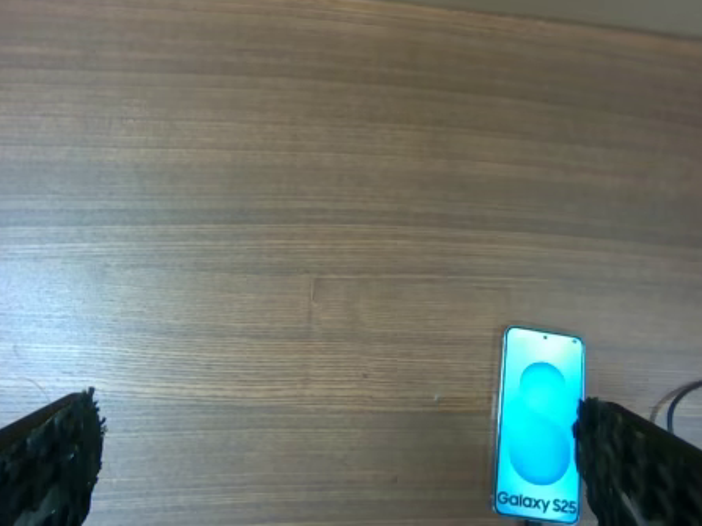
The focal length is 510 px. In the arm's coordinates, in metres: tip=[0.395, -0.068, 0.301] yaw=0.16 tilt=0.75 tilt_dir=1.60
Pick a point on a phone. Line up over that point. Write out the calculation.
Phone: at (537, 479)
Going straight down, the gripper lands at: (299, 402)
Offset right in the picture ≈ 0.191 m
Offset up in the picture ≈ -0.059 m
Picture right, in the arm's axes = (cos(yaw), sin(yaw)) = (cos(0.16), sin(0.16)) = (0.987, 0.159)
Picture up, in the arm's axes = (-sin(yaw), cos(yaw)) = (-0.159, 0.987)
Move = offset right · picture right + offset up · picture up = 0.191 · (0.987, 0.159) + (-0.059) · (-0.159, 0.987) = (0.198, -0.028) m
New position = tip + move = (0.395, -0.068) + (0.198, -0.028) = (0.593, -0.096) m
Distance to move = √(0.198² + (-0.028)²) = 0.200 m
Already lined up (within 0.02 m)? 0.200 ≥ 0.02, so no
